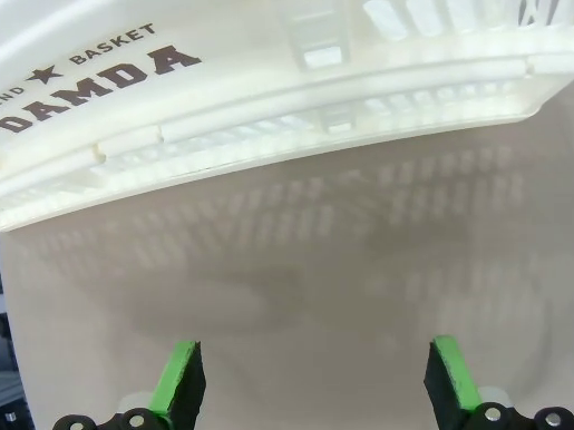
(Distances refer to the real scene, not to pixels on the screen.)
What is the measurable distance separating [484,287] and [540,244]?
1.61 inches

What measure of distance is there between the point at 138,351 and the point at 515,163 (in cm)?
24.9

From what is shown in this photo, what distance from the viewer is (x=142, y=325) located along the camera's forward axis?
23.1 centimetres

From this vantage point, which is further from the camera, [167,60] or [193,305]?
[193,305]

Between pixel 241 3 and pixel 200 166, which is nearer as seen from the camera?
pixel 241 3

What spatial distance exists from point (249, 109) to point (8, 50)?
0.258 ft

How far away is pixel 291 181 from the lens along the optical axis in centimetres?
21.9

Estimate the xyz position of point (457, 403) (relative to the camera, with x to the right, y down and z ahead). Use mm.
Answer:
(46, 51, 94)

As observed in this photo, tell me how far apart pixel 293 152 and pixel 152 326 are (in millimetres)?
134

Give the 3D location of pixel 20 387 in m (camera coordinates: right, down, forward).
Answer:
(-0.873, 0.553, 1.033)

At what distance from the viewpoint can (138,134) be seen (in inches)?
5.33

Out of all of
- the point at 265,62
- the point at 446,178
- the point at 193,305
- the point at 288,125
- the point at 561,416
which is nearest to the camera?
the point at 561,416

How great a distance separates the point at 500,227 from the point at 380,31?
0.465ft

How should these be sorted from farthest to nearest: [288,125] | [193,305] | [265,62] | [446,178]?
[193,305], [446,178], [288,125], [265,62]

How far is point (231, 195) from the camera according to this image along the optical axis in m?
0.225

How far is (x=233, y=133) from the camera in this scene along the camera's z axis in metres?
0.172

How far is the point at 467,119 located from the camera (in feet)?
0.625

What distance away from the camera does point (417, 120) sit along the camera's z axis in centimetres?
19.0

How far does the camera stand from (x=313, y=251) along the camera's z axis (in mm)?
215

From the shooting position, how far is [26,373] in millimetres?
249

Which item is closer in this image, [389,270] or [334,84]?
[334,84]

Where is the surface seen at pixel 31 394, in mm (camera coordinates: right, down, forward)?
(-199, 138, 248)

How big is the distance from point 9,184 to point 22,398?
1311 mm
